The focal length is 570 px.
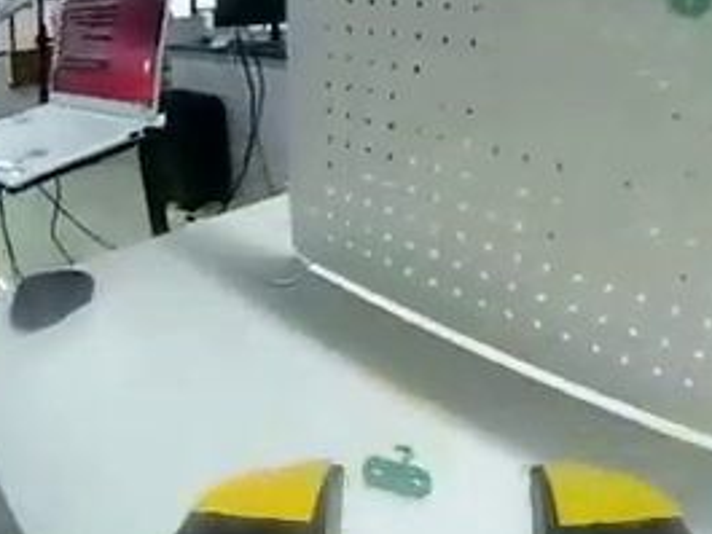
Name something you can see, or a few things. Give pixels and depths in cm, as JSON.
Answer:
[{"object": "hook assembly", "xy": [401, 473], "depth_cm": 34.5}, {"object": "open laptop", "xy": [71, 122], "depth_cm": 77.9}]

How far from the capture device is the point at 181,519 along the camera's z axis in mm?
322

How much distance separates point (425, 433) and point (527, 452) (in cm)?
7.3

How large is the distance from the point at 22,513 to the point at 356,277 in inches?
14.81

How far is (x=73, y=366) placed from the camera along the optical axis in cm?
45.1

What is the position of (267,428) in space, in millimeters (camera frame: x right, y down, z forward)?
(-66, 117, 399)

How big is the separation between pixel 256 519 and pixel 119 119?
802mm

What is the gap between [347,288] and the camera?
1.893 ft

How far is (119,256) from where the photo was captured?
0.637 meters

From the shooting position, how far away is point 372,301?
0.555 m

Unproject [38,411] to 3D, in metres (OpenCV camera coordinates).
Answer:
(-0.257, 0.122, 0.397)

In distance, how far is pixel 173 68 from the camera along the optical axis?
291.6cm

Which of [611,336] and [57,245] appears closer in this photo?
[611,336]

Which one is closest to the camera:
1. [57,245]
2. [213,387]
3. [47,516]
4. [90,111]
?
[47,516]

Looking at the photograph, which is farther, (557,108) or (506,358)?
(506,358)

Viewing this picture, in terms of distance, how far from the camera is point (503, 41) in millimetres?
359

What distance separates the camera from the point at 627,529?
0.242ft

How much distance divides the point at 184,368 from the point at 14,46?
456.2 centimetres
